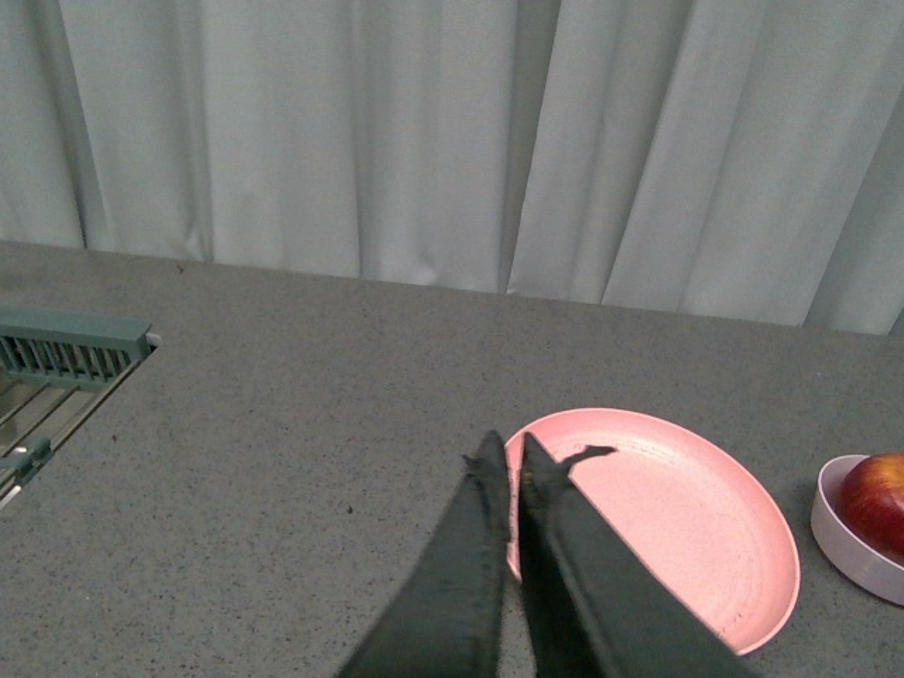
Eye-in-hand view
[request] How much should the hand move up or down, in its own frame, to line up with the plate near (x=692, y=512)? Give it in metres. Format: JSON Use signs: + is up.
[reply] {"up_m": -0.276}
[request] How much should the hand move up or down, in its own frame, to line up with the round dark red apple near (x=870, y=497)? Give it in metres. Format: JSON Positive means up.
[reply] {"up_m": -0.233}
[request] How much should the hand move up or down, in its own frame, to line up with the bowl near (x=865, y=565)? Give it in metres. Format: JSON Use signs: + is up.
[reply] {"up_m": -0.268}
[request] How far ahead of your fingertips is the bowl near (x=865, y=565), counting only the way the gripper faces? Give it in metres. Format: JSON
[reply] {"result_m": 0.188}
